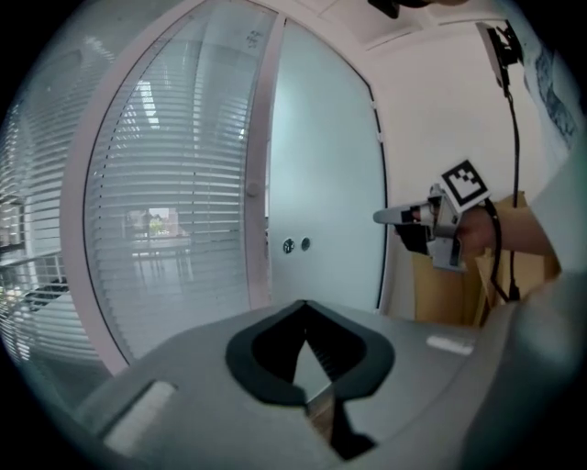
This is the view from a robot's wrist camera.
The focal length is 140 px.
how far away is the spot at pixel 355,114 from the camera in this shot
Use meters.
About 0.619 m
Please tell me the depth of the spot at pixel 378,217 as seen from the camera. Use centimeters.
About 22.3 cm
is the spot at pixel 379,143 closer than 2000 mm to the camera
Yes
